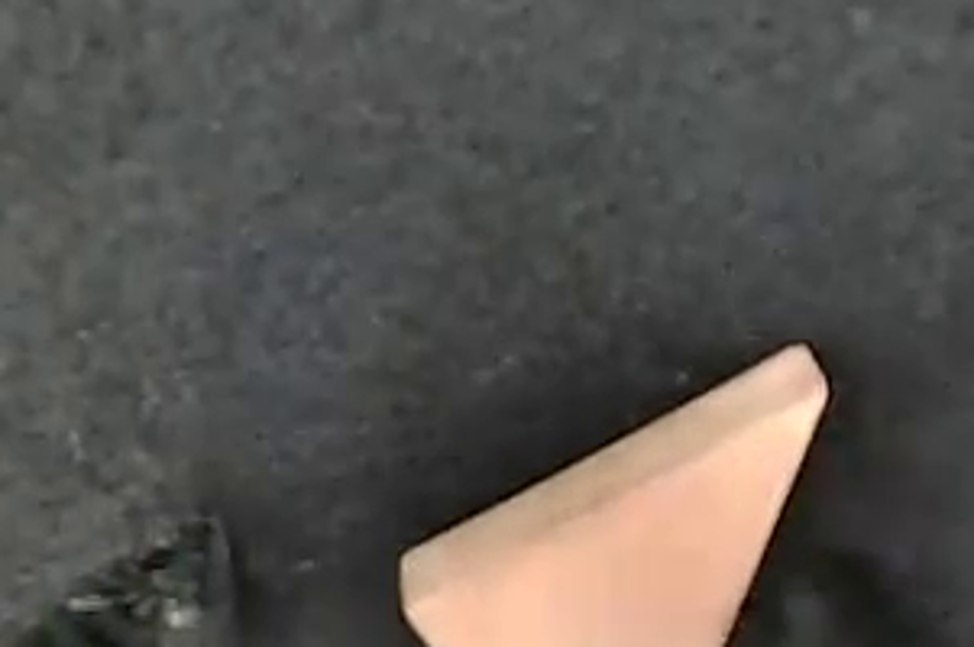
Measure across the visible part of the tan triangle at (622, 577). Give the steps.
Physical size ≈ 2.1 cm
Endpoints: (475, 517), (732, 623)
Size in the image = sqrt((732 - 475)^2 + (623 - 517)^2) = 278 px
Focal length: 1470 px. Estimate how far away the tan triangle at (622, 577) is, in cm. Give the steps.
Depth = focal length * physical size / size in the image = 1470 * 2.1 / 278 = 11.1 cm
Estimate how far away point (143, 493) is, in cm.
12.0
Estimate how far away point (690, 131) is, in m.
0.106
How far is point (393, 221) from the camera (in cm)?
10.9
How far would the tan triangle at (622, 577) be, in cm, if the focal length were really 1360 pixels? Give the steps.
Depth = focal length * physical size / size in the image = 1360 * 2.1 / 278 = 10.3 cm
